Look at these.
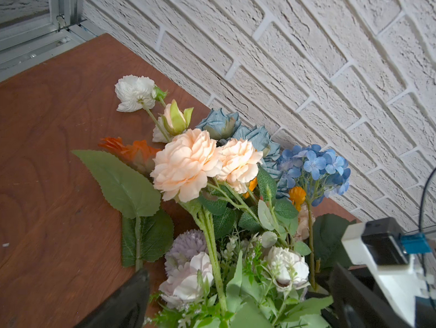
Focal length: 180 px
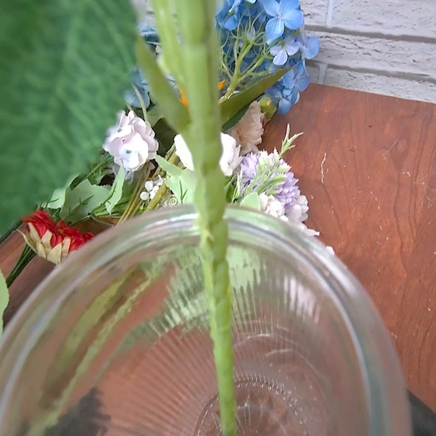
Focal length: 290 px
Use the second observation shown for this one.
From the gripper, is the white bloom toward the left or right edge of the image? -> left
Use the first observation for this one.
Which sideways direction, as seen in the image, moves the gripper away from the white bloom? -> right
